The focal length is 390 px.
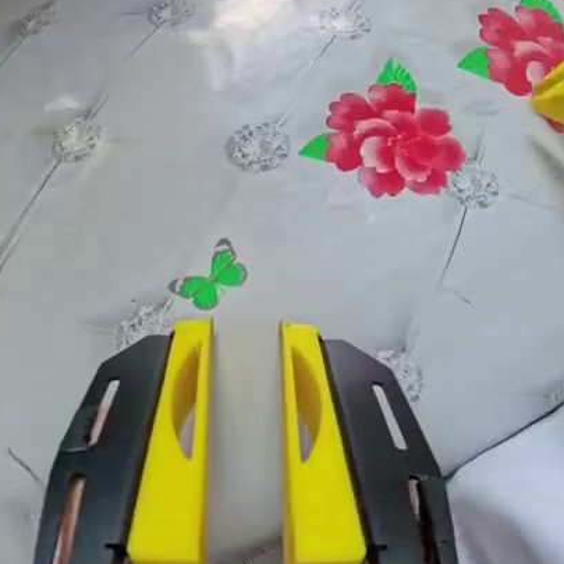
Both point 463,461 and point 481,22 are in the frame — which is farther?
point 481,22

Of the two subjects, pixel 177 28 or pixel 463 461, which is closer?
pixel 463 461

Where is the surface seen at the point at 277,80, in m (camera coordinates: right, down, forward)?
(-0.001, -0.119, 0.217)

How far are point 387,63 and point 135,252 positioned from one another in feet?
0.61

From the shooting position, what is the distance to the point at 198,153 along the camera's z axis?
206 millimetres

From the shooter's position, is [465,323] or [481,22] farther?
[481,22]

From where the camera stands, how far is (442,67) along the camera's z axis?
8.66 inches

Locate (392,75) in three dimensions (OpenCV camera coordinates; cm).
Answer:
(6.7, -12.6, 21.8)

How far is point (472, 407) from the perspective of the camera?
174 millimetres

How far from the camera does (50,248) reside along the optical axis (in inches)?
7.65

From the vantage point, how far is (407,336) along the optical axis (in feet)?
0.59

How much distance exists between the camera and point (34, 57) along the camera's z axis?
0.742 feet

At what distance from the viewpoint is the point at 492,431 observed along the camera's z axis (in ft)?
0.57

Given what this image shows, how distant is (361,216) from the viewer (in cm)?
19.6

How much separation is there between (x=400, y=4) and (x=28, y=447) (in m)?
0.36

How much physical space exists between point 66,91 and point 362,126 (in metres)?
0.19

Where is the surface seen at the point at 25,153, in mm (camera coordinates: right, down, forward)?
(-158, -85, 208)

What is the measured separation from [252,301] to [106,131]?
136 millimetres

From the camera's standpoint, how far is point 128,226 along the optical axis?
0.644ft

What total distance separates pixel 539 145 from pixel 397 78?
96 millimetres

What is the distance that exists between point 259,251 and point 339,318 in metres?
0.05
